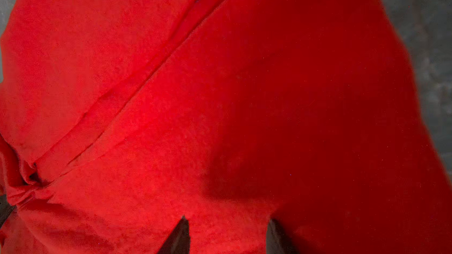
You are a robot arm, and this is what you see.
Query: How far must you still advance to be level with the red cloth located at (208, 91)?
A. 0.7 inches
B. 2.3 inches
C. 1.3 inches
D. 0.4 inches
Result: C.
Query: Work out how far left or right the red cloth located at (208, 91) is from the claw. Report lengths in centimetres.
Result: 1.0 centimetres left.
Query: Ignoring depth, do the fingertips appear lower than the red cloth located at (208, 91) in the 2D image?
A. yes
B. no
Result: A.
